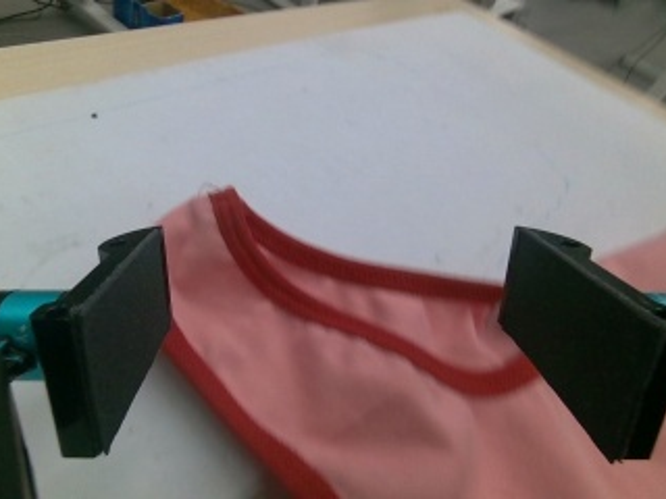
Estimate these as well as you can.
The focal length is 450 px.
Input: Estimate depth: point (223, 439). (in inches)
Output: Somewhere near 5.0 inches.
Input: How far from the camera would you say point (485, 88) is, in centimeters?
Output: 38.5 centimeters or so.
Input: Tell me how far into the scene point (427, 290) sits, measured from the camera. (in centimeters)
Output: 18.6 centimeters, roughly.
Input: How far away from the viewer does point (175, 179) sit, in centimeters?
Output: 19.4 centimeters from the camera.
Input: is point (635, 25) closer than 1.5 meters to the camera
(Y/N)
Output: N
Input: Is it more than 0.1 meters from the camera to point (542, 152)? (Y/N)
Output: Y
